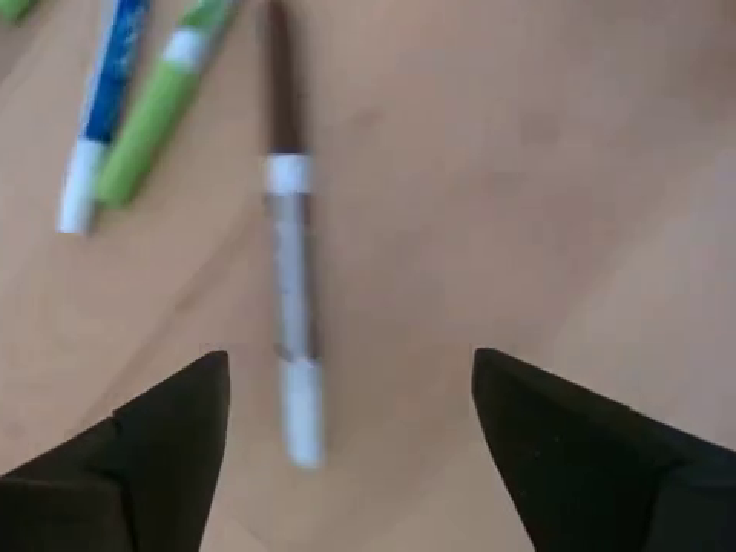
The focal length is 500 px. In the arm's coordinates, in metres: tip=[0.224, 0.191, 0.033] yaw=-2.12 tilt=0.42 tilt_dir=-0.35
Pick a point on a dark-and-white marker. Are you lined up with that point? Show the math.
Dark-and-white marker: at (290, 276)
Going straight down, the gripper lands at: (348, 353)
Error right in the picture ≈ -0.017 m
Error up in the picture ≈ 0.022 m
Picture right, in the arm's axes = (cos(yaw), sin(yaw)) = (cos(-2.12), sin(-2.12)) = (-0.522, -0.853)
Picture up, in the arm's axes = (-sin(yaw), cos(yaw)) = (0.853, -0.522)
Move = error right × picture right + error up × picture up = -0.017 × (-0.522, -0.853) + 0.022 × (0.853, -0.522) = (0.028, 0.003) m
Goal = tip + move = (0.224, 0.191) + (0.028, 0.003) = (0.252, 0.194) m
Length of the move = √(0.028² + 0.003²) = 0.028 m
Lined up (within 0.02 m)? 0.028 ≥ 0.02, so no
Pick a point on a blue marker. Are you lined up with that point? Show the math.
Blue marker: at (101, 106)
Going straight down, the gripper lands at: (348, 353)
Error right in the picture ≈ -0.072 m
Error up in the picture ≈ 0.073 m
Picture right, in the arm's axes = (cos(yaw), sin(yaw)) = (cos(-2.12), sin(-2.12)) = (-0.522, -0.853)
Picture up, in the arm's axes = (-sin(yaw), cos(yaw)) = (0.853, -0.522)
Move = error right × picture right + error up × picture up = -0.072 × (-0.522, -0.853) + 0.073 × (0.853, -0.522) = (0.100, 0.023) m
Goal = tip + move = (0.224, 0.191) + (0.100, 0.023) = (0.324, 0.214) m
Length of the move = √(0.100² + 0.023²) = 0.103 m
Lined up (within 0.02 m)? 0.103 ≥ 0.02, so no
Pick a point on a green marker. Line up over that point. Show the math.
Green marker: at (158, 114)
Going straight down, the gripper lands at: (348, 353)
Error right in the picture ≈ -0.056 m
Error up in the picture ≈ 0.072 m
Picture right, in the arm's axes = (cos(yaw), sin(yaw)) = (cos(-2.12), sin(-2.12)) = (-0.522, -0.853)
Picture up, in the arm's axes = (-sin(yaw), cos(yaw)) = (0.853, -0.522)
Move = error right × picture right + error up × picture up = -0.056 × (-0.522, -0.853) + 0.072 × (0.853, -0.522) = (0.091, 0.010) m
Goal = tip + move = (0.224, 0.191) + (0.091, 0.010) = (0.315, 0.201) m
Length of the move = √(0.091² + 0.010²) = 0.092 m
Lined up before moving (within 0.02 m)? 0.092 ≥ 0.02, so no
